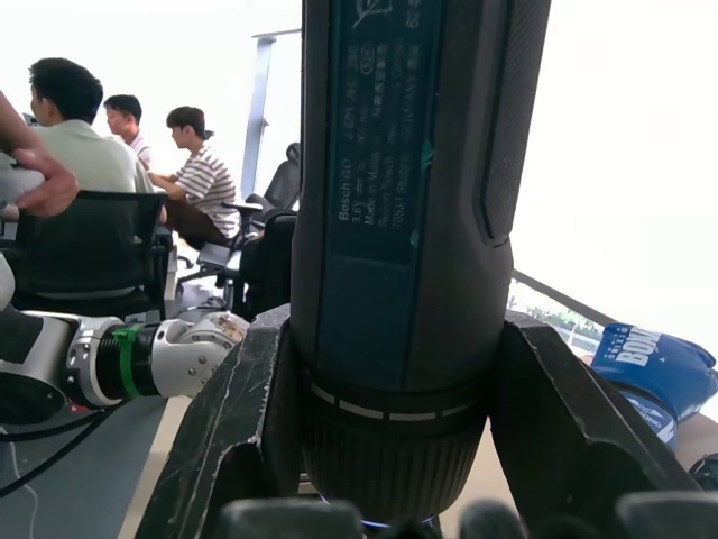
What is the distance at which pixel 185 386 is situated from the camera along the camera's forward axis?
348mm

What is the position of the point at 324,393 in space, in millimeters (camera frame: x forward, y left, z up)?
(76, 6, -22)

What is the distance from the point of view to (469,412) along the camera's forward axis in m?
0.077

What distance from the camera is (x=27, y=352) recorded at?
1.026ft

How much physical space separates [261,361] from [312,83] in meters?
0.041

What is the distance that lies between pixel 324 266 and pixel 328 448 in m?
0.036

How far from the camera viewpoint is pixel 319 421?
0.079 m

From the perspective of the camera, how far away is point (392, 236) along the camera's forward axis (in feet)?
0.206

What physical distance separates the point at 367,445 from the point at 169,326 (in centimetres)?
32.2

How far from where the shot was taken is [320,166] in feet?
0.209

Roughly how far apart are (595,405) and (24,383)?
0.371m

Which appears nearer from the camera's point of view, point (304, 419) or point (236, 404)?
point (236, 404)

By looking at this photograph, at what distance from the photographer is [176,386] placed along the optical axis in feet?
1.142

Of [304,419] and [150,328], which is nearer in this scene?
[304,419]

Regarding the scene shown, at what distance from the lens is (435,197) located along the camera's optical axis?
0.198 feet

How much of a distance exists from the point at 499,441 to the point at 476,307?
1.17 inches

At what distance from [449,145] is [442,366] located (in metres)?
0.034

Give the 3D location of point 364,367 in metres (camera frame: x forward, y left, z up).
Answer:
(0.070, 0.000, -0.016)

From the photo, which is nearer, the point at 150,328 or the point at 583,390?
the point at 583,390

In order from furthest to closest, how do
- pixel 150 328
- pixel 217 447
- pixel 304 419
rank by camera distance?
1. pixel 150 328
2. pixel 304 419
3. pixel 217 447

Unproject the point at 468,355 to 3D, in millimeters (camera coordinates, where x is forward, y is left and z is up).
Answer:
(71, -17, -14)

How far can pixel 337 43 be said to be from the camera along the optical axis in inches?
2.31

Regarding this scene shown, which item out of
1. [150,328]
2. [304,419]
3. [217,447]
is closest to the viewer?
[217,447]
